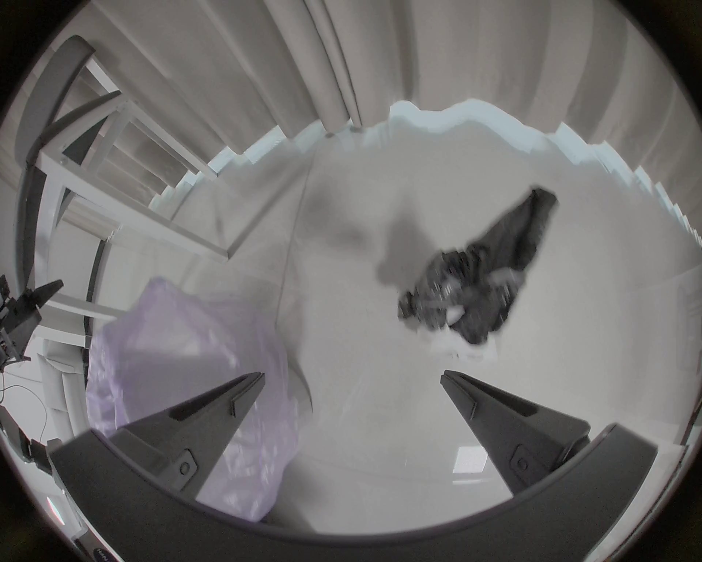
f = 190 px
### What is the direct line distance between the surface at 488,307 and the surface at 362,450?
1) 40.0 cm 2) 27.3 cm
2) 27.3 cm

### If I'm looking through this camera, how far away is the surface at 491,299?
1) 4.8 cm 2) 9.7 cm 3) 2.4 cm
2) 9.7 cm

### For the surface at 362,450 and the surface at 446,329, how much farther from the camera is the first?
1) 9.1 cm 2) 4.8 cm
2) 4.8 cm

